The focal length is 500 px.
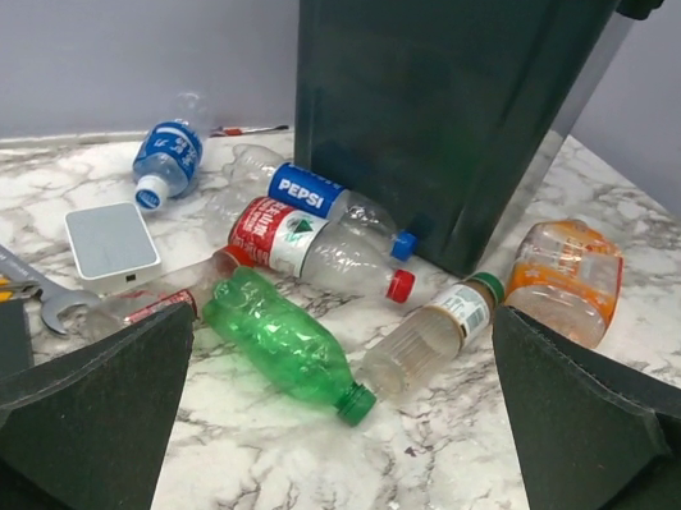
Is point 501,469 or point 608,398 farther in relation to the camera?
point 501,469

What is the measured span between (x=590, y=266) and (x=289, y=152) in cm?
41.6

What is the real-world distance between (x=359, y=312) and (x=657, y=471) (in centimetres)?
43.8

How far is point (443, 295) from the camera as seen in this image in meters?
0.467

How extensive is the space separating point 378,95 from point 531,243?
0.227 meters

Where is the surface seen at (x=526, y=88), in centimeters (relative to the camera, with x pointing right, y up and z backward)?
(15.0, 13.4, -39.5)

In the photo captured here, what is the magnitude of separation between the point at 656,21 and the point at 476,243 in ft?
1.853

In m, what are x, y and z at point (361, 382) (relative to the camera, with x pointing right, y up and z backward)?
(0.019, -0.113, -0.441)

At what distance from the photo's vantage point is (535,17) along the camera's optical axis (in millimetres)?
362

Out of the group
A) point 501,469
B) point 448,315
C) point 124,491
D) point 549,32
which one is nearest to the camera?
point 124,491

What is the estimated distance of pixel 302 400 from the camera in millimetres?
404

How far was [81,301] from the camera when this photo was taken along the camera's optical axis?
45.2 centimetres

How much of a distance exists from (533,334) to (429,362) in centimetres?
31.9

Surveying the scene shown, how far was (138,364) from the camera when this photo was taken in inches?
4.53

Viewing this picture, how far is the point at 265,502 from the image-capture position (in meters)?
0.356

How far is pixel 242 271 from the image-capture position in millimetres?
426

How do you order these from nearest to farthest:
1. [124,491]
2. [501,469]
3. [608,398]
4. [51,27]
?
[608,398], [124,491], [501,469], [51,27]

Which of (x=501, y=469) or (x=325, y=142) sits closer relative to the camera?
(x=501, y=469)

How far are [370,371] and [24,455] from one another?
0.366 meters

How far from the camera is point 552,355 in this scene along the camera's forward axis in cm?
10.1

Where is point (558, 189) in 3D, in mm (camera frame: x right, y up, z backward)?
(333, 99, -746)

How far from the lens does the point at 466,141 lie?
0.453 metres

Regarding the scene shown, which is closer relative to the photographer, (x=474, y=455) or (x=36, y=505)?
(x=36, y=505)
